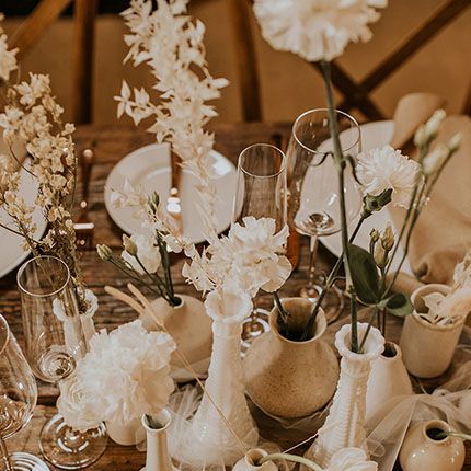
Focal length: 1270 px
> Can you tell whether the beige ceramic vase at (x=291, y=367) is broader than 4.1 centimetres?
yep
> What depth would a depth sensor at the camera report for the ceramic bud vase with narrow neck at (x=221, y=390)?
approximately 126 centimetres
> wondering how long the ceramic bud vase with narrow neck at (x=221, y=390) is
approximately 18 centimetres
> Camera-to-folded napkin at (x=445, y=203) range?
approximately 151 centimetres
